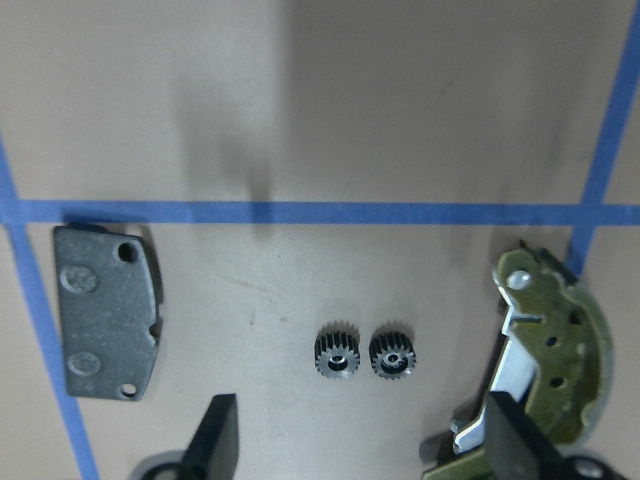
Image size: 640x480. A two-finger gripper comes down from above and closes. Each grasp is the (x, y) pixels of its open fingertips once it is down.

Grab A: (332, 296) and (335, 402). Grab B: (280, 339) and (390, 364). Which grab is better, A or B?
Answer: A

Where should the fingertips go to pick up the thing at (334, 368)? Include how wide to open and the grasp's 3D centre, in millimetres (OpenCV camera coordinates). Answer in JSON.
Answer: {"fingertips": [[335, 317], [337, 385]], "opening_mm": 42, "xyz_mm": [7, 54, 226]}

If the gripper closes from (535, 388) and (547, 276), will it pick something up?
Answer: No

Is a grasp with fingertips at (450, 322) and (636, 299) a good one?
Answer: Yes

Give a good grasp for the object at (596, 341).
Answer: [[471, 346], [611, 325]]

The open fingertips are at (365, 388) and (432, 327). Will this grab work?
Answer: Yes

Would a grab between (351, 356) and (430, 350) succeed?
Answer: No

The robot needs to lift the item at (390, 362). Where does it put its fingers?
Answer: [[388, 389], [393, 313]]

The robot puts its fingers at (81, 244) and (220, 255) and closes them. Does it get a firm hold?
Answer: No

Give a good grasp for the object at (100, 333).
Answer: [[41, 307], [185, 322]]

